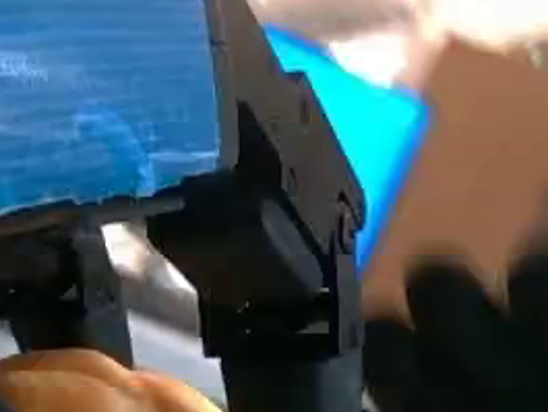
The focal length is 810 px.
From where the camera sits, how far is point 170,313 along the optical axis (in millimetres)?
1192

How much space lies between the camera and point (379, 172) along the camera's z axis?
1.32 m

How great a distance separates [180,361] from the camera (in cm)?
109.3

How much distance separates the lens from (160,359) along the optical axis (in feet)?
3.57
